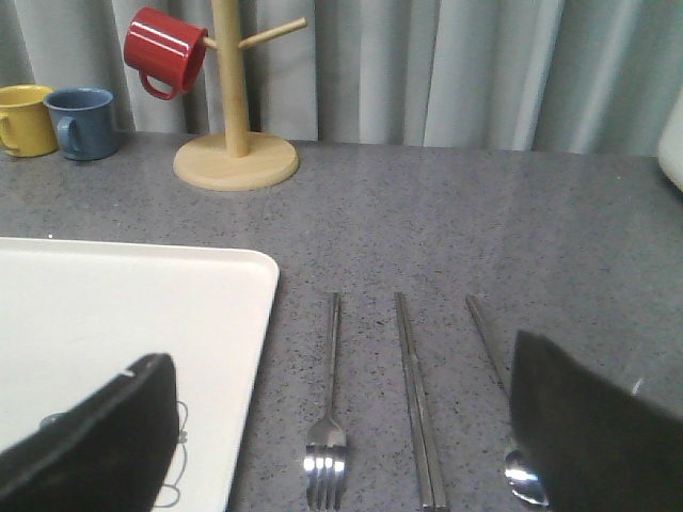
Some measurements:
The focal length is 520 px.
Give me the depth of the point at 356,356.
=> Roughly 38.8cm
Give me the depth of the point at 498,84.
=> Roughly 67.3cm
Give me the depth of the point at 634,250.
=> Roughly 51.4cm
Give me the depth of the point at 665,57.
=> Roughly 63.7cm
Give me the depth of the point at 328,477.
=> Roughly 30.7cm
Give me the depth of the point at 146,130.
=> Roughly 72.0cm
